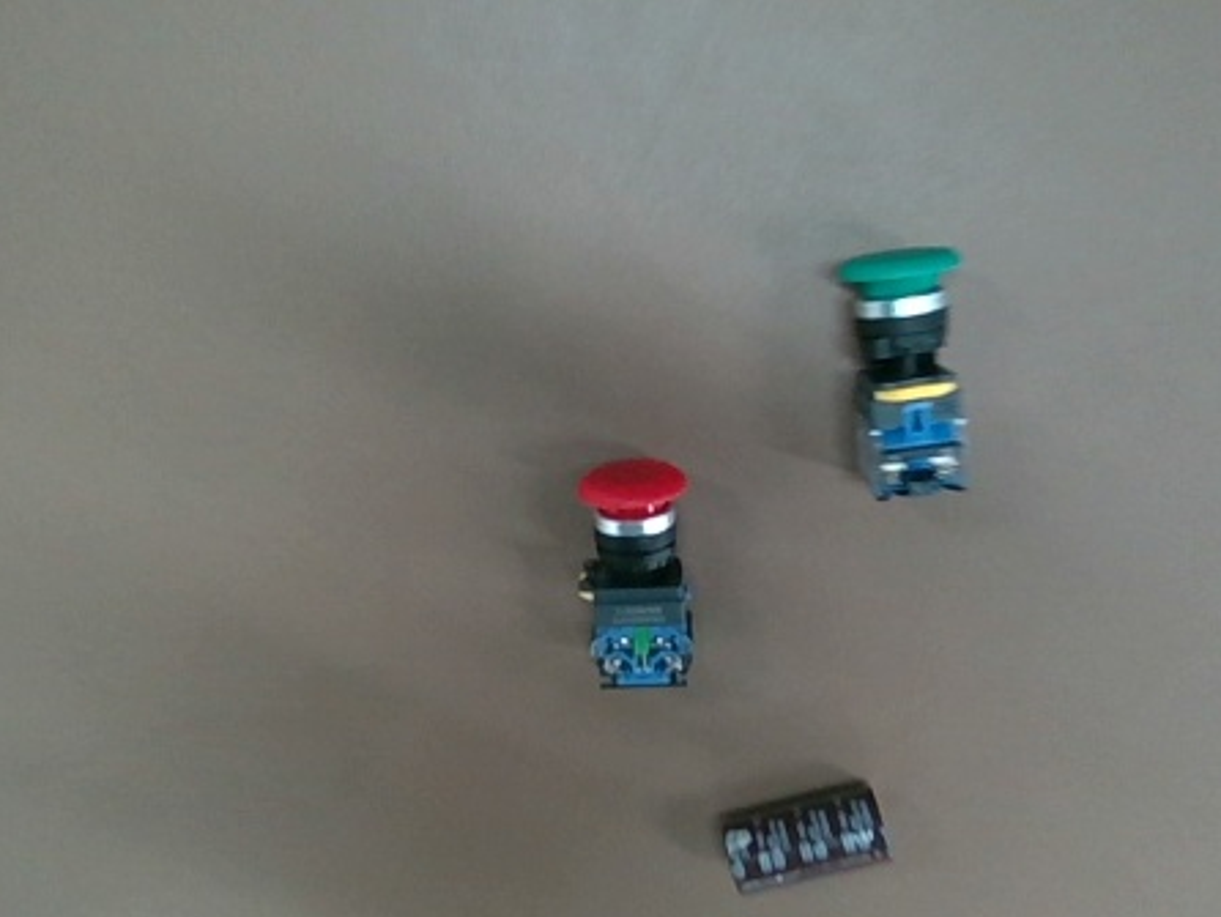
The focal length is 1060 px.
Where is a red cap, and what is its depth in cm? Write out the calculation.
Location: (628, 491)
Edge pixels: (579, 488), (685, 488)
Span in the image = 685 - 579 = 106 px
Actual span ≈ 3.7 cm
Distance = focal length × actual span / span in the image = 1060 × 3.7 / 106 = 37.0 cm
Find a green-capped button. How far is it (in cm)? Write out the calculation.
Location: (882, 277)
Edge pixels: (842, 280), (956, 267)
Span in the image = √((956 - 842)² + (280 - 267)²) = 115 px
Actual span ≈ 3.5 cm
Distance = focal length × actual span / span in the image = 1060 × 3.5 / 115 = 32.3 cm
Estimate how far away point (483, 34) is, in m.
0.341
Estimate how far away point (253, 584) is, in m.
0.413
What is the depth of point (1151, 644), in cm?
39.9
